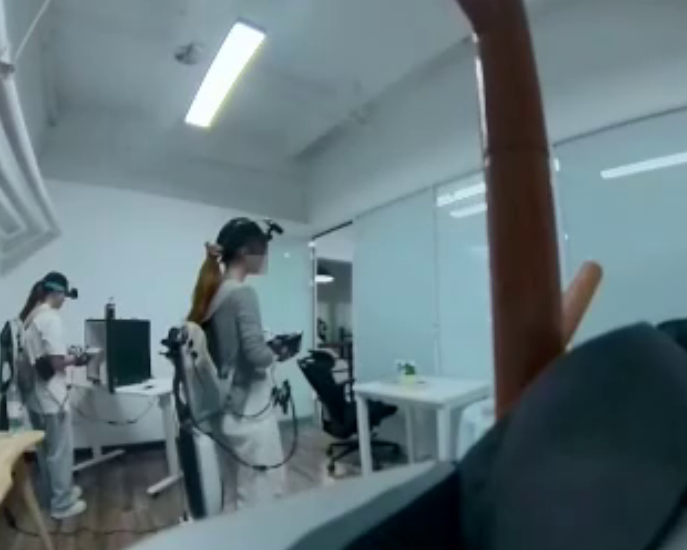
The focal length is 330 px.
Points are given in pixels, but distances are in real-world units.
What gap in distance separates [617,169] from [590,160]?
0.200 meters

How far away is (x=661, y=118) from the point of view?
4.511 ft

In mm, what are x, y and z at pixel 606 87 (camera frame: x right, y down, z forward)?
(1678, -1364, 1667)

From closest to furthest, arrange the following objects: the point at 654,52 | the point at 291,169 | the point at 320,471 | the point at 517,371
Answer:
1. the point at 517,371
2. the point at 654,52
3. the point at 320,471
4. the point at 291,169

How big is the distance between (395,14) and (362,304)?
266.2cm

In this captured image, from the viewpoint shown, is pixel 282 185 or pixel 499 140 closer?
pixel 499 140

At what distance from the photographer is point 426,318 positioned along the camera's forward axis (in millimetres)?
2789

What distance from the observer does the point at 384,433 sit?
301.5 centimetres

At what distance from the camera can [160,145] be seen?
3.727 m

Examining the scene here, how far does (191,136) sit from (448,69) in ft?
9.640

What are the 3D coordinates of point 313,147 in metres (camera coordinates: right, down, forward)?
(-0.437, -1.665, 4.438)

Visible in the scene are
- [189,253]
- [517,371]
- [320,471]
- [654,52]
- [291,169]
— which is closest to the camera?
[517,371]

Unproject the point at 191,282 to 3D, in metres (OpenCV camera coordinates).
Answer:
(-1.653, 0.069, 3.728)

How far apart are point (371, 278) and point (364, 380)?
106.1 centimetres

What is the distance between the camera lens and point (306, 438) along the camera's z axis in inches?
141.71

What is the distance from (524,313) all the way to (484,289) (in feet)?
7.984

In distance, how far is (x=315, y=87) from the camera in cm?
323.2

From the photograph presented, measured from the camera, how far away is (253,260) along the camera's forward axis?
156.5cm

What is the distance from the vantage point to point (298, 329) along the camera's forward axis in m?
4.281

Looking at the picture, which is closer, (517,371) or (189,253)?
(517,371)

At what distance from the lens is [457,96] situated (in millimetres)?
2725

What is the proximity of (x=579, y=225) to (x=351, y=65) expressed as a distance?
243.0 cm
